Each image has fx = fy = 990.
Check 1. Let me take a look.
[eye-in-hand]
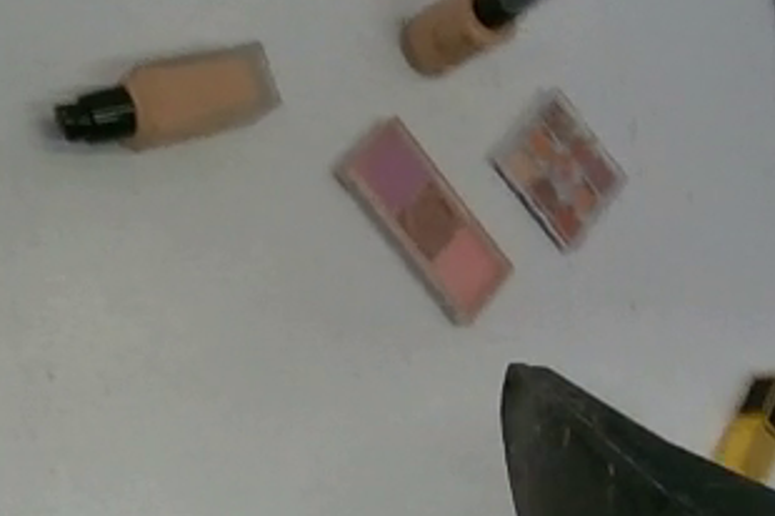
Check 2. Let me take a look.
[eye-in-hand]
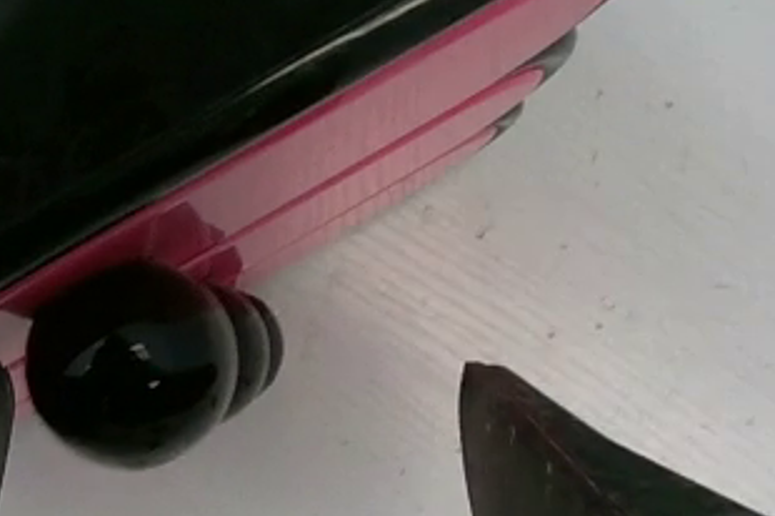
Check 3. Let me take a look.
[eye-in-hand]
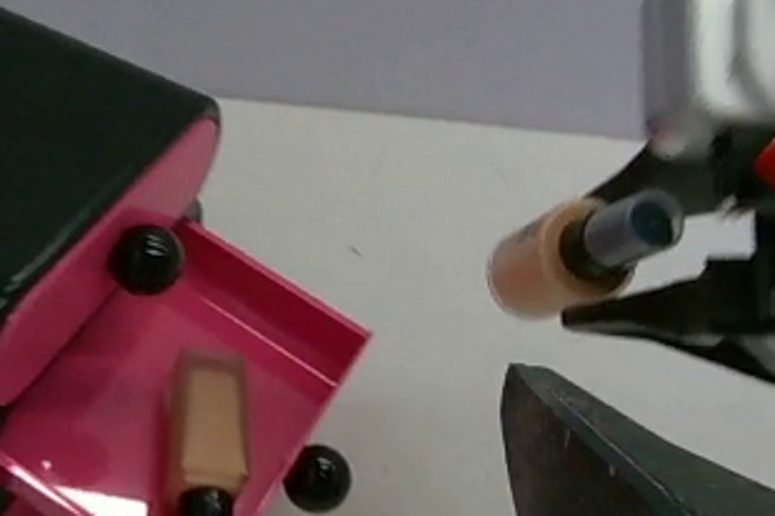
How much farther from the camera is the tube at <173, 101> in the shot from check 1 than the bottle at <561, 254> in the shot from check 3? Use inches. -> 4 inches
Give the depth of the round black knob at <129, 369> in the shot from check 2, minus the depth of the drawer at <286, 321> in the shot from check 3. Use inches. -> -14 inches
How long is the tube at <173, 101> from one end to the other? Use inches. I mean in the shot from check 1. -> 4 inches
